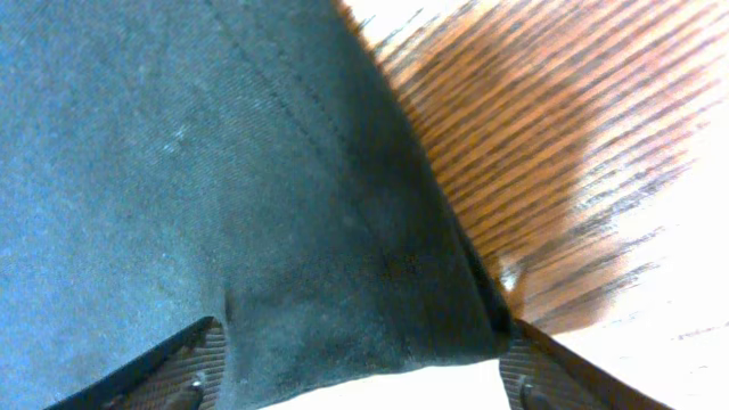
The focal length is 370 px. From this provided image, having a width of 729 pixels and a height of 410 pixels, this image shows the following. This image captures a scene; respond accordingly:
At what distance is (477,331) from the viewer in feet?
0.32

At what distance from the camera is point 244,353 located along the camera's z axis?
119 mm

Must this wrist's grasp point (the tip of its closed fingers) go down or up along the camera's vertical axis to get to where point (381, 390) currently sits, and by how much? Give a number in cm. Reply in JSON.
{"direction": "down", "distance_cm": 2.4}

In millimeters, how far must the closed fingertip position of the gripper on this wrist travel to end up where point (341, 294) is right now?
13

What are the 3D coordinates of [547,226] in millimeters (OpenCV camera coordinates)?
(43, 5, 85)

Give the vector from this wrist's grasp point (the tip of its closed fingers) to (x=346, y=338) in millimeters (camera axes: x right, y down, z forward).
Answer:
(-4, 4, 12)

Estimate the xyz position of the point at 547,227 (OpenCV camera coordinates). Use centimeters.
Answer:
(4.3, 0.6, 8.5)

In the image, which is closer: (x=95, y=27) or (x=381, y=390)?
(x=95, y=27)

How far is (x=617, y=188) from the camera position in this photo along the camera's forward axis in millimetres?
78

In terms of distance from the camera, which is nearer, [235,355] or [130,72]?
[130,72]

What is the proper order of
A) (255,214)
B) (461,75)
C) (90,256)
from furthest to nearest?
(90,256) → (255,214) → (461,75)

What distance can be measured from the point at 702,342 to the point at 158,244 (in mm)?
146

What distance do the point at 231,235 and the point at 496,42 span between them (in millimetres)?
80

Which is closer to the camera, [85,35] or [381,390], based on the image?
[85,35]

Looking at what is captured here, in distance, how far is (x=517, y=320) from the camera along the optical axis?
8.8 cm

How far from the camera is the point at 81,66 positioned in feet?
0.30

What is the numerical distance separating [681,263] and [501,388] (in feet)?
0.19

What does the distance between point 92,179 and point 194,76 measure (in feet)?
0.16

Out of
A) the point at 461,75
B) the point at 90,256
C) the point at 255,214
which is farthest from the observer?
the point at 90,256

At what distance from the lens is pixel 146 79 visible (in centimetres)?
8.8

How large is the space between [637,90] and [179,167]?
106 millimetres

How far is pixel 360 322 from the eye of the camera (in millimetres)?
104

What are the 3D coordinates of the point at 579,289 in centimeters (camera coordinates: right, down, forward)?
(5.3, 2.1, 8.9)

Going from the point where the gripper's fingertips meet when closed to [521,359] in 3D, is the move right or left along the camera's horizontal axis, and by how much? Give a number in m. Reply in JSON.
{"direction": "right", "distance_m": 0.036}

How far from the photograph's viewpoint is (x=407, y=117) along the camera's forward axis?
8.0 centimetres

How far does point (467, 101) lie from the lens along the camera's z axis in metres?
0.08
